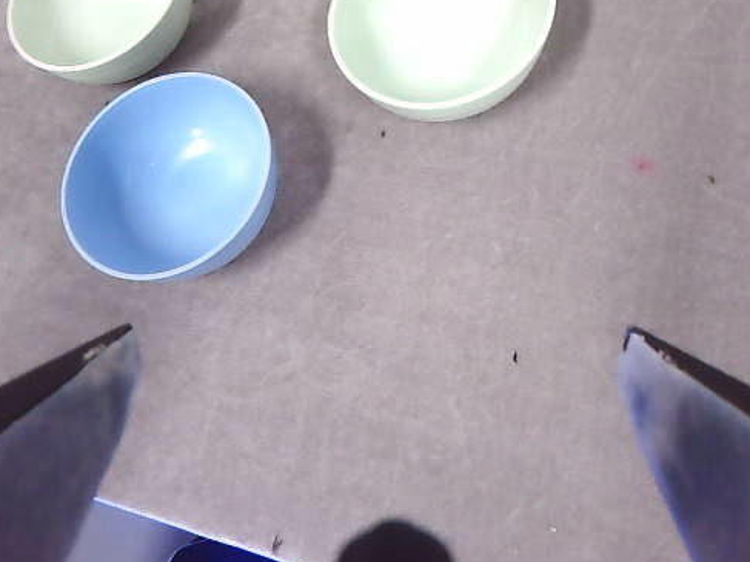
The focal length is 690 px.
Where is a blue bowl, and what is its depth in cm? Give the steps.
Pixel: (167, 193)
Edges: (63, 176), (276, 176)
Span in pixels = 276 - 63 = 213 px
Real span: about 13.6 cm
Distance = focal length * real span / span in pixels = 690 * 13.6 / 213 = 44.1 cm
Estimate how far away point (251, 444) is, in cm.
40.2
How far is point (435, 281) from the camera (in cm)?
41.1
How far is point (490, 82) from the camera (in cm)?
43.4
